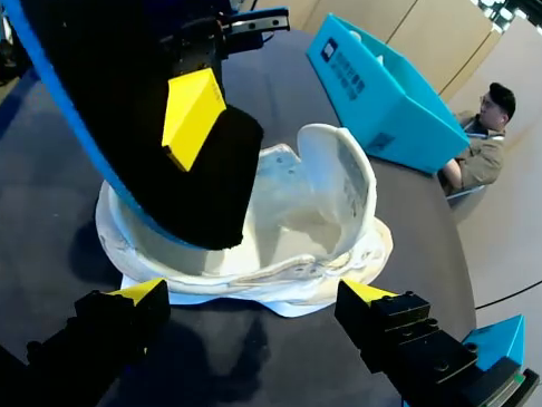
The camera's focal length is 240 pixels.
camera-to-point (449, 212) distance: 47 cm
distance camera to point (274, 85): 40 cm
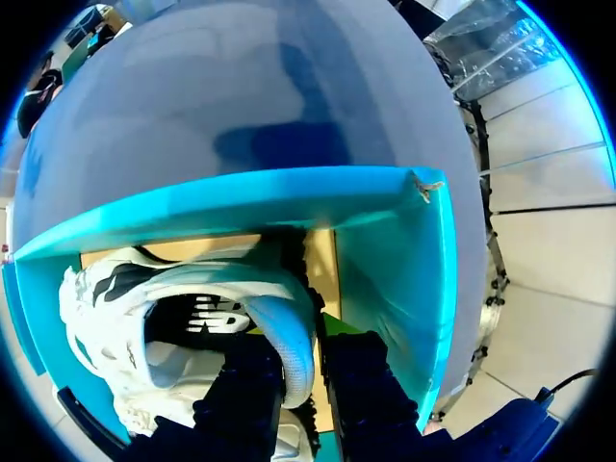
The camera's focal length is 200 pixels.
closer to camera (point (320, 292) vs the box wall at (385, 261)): the box wall at (385, 261)
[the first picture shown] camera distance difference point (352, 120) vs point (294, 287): 22 cm
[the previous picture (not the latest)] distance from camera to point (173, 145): 8 cm
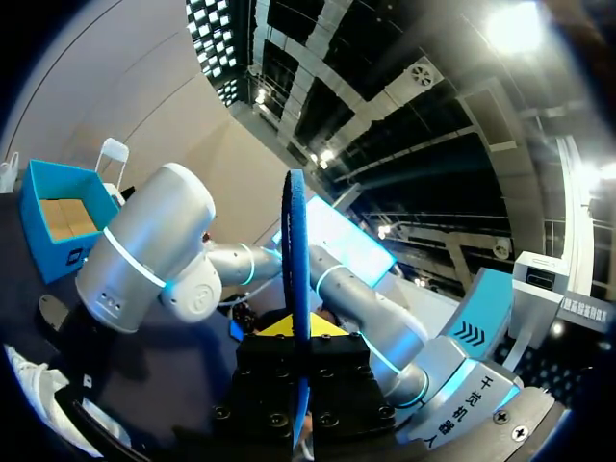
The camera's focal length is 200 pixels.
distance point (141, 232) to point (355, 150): 813 cm
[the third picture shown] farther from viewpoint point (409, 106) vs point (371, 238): point (409, 106)
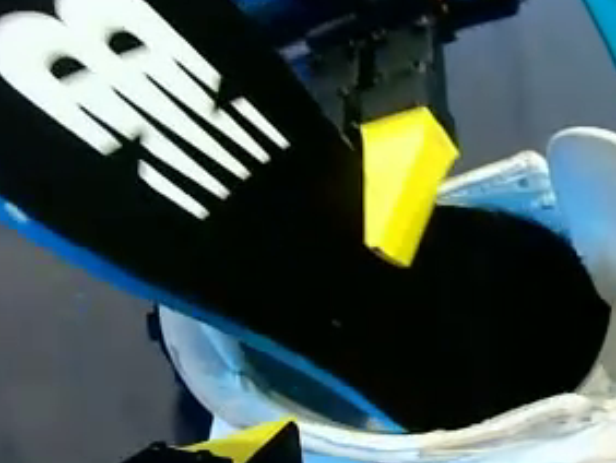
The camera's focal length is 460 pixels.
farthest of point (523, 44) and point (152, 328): point (523, 44)
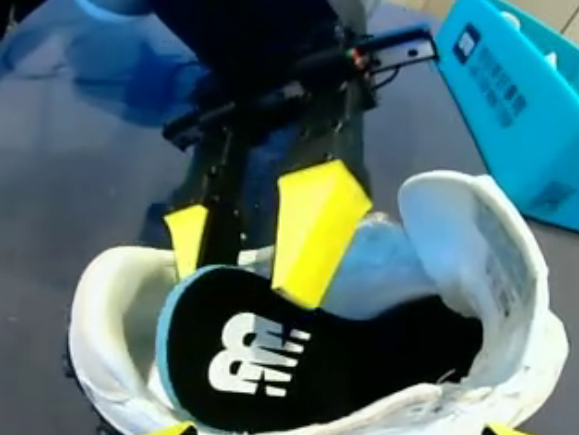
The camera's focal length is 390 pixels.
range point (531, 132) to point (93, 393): 41 cm
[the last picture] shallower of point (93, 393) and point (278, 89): point (93, 393)
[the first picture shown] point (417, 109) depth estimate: 30 cm
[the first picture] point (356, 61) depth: 37 cm
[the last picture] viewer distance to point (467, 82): 46 cm
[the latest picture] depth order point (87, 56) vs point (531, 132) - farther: point (87, 56)
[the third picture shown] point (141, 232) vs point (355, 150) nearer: point (141, 232)
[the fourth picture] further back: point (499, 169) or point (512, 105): point (512, 105)
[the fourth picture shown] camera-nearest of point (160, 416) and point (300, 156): point (300, 156)
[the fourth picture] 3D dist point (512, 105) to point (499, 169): 22 cm
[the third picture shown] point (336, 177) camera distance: 929 cm
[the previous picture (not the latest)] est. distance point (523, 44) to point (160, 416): 42 cm
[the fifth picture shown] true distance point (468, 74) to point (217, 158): 43 cm
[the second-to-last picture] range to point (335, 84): 15 cm
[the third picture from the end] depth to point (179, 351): 48 cm
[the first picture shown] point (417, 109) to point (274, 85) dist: 26 cm
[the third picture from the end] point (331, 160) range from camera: 863 cm
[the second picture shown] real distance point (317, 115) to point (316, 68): 8 cm
